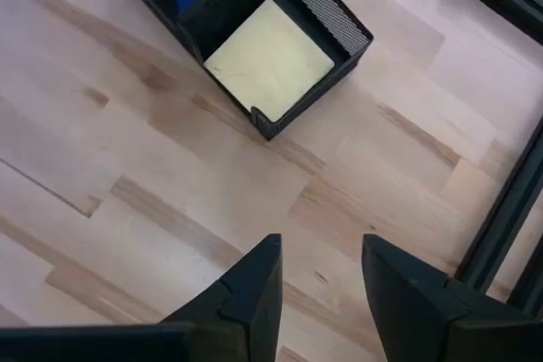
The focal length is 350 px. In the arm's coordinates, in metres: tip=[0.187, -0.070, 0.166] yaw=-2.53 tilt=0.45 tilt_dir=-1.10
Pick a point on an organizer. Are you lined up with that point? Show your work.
Organizer: at (200, 21)
Spot straight below the gripper: (296, 230)
Gap right in the picture ≈ -0.076 m
Gap up in the picture ≈ 0.161 m
Picture right, in the arm's axes = (cos(yaw), sin(yaw)) = (cos(-2.53), sin(-2.53)) = (-0.819, -0.574)
Picture up, in the arm's axes = (-sin(yaw), cos(yaw)) = (0.574, -0.819)
Move = gap right × picture right + gap up × picture up = -0.076 × (-0.819, -0.574) + 0.161 × (0.574, -0.819) = (0.155, -0.088) m
Goal = tip + move = (0.187, -0.070) + (0.155, -0.088) = (0.342, -0.158) m
Length of the move = √(0.155² + (-0.088)²) = 0.178 m
Lined up (within 0.02 m)? 0.178 ≥ 0.02, so no
